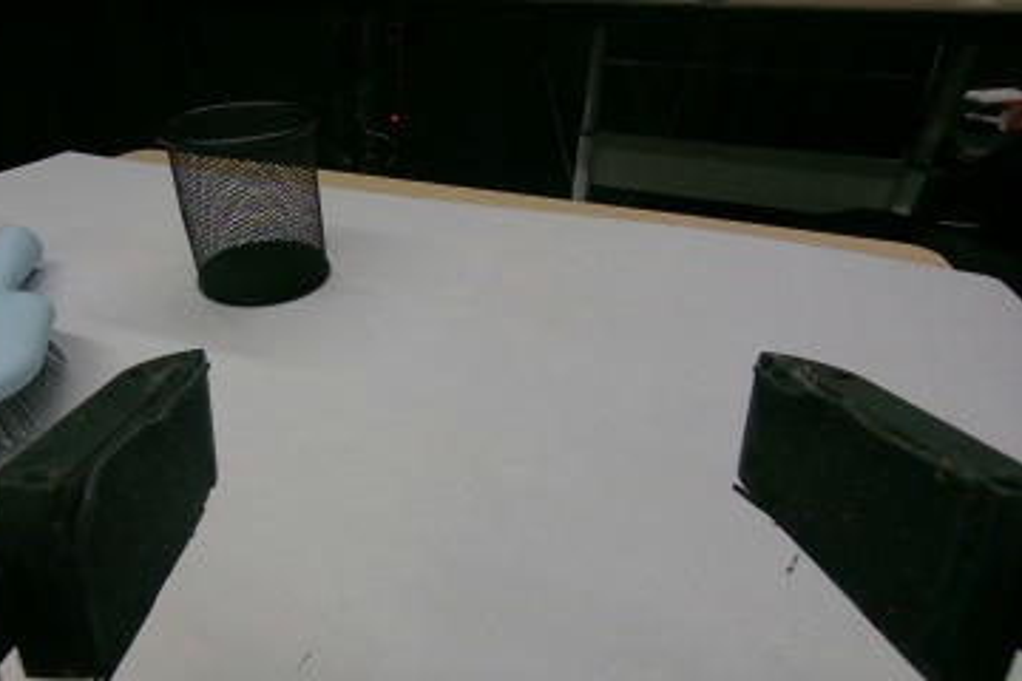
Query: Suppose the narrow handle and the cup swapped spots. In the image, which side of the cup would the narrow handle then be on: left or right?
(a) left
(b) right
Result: b
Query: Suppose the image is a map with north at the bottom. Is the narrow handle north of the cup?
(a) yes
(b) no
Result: a
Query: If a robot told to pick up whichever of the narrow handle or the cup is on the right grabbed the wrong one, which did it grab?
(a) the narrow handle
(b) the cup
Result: a
